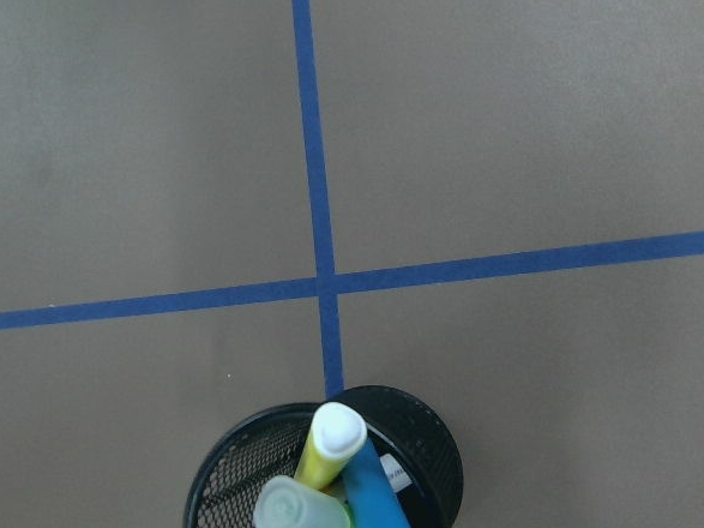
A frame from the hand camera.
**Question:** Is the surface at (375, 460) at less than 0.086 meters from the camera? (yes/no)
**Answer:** no

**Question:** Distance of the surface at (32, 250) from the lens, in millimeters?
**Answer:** 335 millimeters

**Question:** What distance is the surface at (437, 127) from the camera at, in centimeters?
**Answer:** 28 centimeters

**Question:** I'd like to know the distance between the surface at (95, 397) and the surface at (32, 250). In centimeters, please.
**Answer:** 10 centimeters

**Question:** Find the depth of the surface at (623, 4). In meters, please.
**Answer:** 0.26 meters

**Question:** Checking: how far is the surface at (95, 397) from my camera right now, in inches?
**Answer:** 12 inches

